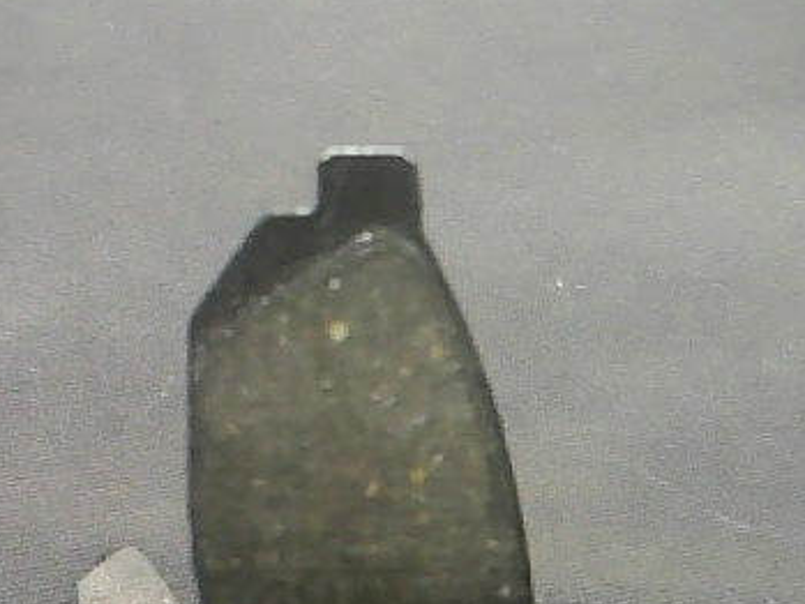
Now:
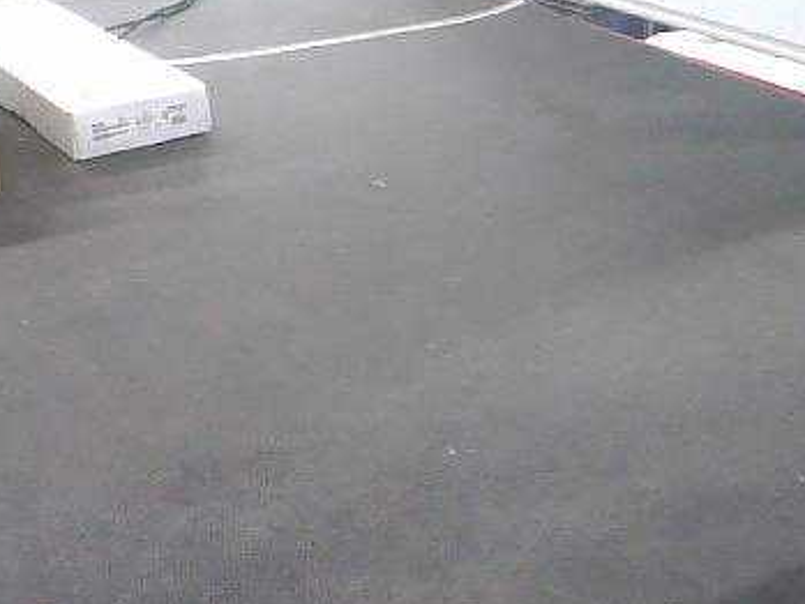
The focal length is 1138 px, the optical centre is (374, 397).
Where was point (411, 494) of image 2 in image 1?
[506, 325]
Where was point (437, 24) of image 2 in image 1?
out of view
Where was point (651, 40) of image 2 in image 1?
out of view
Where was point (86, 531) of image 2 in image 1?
[141, 293]
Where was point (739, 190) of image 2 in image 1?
out of view
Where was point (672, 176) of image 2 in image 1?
out of view
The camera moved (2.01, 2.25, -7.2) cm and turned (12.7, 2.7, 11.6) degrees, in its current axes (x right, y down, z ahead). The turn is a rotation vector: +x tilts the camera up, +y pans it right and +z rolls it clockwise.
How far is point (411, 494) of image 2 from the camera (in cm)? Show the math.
Same point in image 1: (506, 325)
Lens distortion: small
Corrected for the turn = (506, 325) rotated by (-12.7, -2.7, -11.6) degrees = (461, 557)
Parallax in y = 557 − 494 = 63 px
Pixels from centre = 557 − 397 = 160 px
Depth = (focal length × move down − pixels from centre × move ahead) ÷ parallax = (1138 × 2.25 − 160 × (-7.2)) ÷ 63 = (2560.5 − (-1152)) ÷ 63 = 3712.5 ÷ 63 = 58.9 cm
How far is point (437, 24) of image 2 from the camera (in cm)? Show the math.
Same point in image 1: out of view, so can't triangulate
Depth ≈ 145.9 cm
